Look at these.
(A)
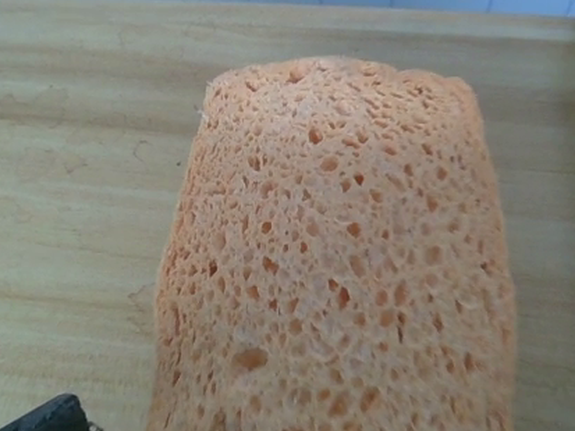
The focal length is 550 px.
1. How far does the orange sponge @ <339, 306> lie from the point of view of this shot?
96 mm.
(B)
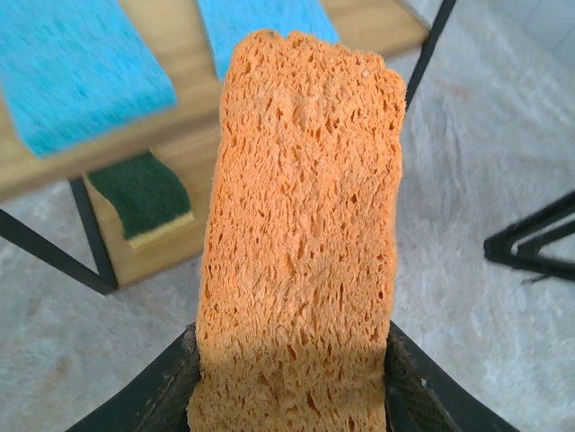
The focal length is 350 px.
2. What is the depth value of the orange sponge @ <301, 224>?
81 mm.
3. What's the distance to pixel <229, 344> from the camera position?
79 mm.
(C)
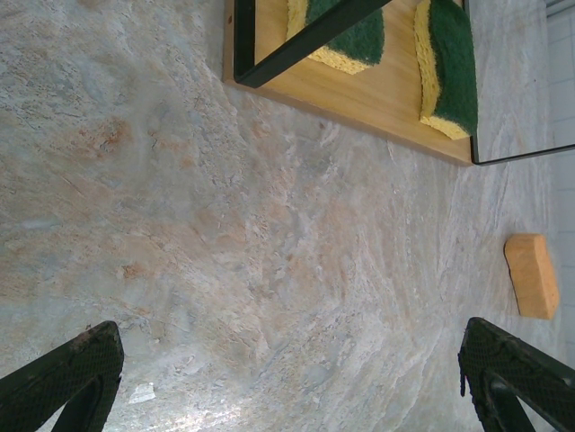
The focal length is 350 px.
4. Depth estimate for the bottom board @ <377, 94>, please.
267 mm.
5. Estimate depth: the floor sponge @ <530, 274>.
426 mm.
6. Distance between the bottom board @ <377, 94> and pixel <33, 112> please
219 mm.
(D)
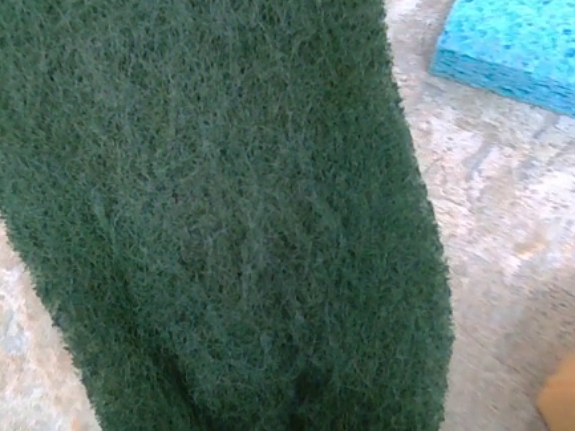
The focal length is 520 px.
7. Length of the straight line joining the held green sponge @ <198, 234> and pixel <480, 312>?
114 mm.
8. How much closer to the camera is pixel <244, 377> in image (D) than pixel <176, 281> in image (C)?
96 mm.
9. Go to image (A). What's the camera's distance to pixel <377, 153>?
110 mm.
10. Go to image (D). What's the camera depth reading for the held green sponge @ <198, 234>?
73 mm.
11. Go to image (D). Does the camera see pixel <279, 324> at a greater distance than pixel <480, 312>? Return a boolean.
False
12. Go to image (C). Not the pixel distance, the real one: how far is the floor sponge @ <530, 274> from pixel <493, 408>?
427 mm.
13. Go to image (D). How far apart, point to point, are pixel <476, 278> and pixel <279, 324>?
106 mm.
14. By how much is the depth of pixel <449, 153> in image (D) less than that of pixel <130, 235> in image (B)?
134 mm.
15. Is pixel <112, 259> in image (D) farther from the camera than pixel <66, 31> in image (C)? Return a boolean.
False
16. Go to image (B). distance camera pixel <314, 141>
83 mm.
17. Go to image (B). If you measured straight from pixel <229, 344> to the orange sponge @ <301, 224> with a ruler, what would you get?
31 mm.
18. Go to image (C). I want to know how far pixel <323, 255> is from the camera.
235 mm.
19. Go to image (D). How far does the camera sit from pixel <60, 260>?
73 mm.
